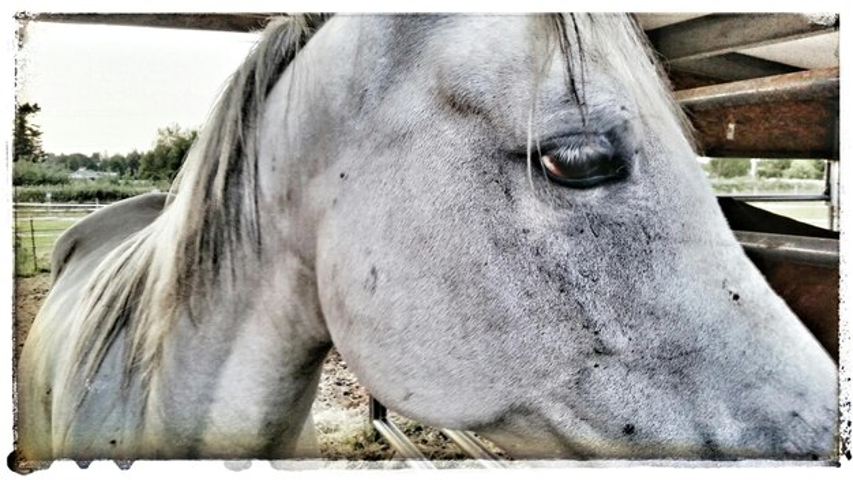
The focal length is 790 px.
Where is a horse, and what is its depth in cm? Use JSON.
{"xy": [431, 266], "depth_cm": 73.9}
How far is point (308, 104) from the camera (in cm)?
78.1
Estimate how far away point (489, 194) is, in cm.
73.2
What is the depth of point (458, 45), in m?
0.738
